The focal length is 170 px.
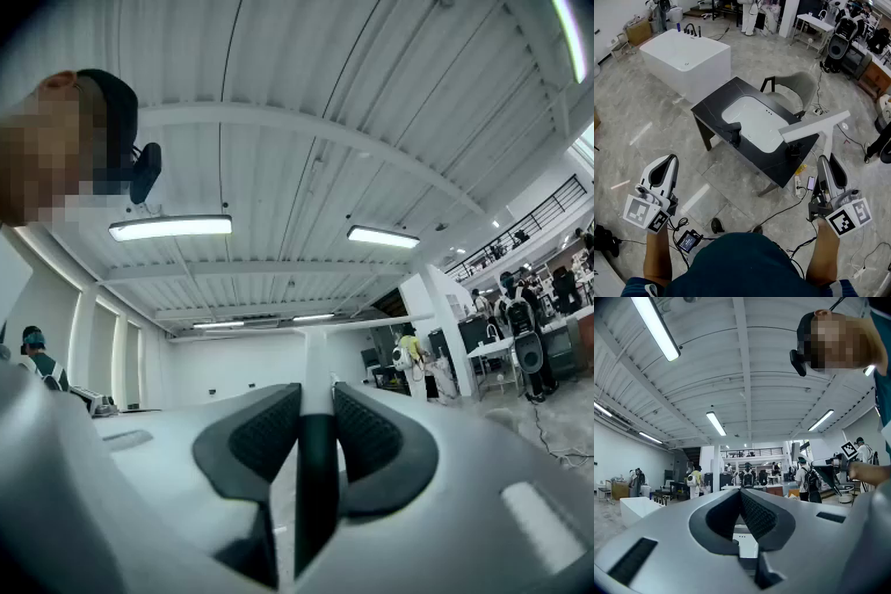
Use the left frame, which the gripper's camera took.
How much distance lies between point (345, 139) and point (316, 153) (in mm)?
334

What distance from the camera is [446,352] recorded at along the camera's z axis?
9.180 ft

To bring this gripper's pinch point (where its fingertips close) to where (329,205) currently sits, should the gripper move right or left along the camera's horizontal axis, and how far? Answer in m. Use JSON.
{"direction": "right", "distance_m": 0.357}

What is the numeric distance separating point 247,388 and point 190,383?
1.71m

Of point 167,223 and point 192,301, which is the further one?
point 192,301

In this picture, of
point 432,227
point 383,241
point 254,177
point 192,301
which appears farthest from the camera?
point 192,301

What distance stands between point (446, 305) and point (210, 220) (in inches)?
164.95

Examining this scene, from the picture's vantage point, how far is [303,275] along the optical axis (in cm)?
344.0

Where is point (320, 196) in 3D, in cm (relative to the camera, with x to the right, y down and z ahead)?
(24.9, -113.2, 179.9)

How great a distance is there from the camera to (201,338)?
453.6 centimetres

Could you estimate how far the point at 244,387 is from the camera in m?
4.91

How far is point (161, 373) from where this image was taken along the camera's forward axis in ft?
12.94

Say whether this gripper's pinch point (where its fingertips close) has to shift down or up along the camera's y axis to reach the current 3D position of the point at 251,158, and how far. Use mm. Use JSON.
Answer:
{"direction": "up", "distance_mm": 1268}

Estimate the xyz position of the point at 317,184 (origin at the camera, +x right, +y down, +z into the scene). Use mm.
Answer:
(191, -1185, 1636)

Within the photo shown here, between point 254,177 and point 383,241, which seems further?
point 383,241

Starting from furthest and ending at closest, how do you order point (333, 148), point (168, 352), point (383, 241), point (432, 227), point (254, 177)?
point (168, 352), point (432, 227), point (383, 241), point (254, 177), point (333, 148)

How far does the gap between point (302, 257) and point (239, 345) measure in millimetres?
3871

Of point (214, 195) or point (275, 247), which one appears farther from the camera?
point (275, 247)

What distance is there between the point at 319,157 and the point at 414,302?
4179 millimetres

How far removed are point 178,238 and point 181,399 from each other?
15.450 ft

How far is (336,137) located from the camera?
105.7 centimetres

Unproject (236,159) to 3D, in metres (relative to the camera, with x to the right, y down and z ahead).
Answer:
(-0.560, -1.197, 1.284)

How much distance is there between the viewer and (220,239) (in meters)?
2.19

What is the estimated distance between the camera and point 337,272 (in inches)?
120.91

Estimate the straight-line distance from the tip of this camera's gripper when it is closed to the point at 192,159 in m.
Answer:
1.89

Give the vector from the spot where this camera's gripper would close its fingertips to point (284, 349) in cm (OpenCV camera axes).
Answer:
(-42.5, 169.6, 558.4)

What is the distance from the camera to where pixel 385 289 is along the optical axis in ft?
14.12
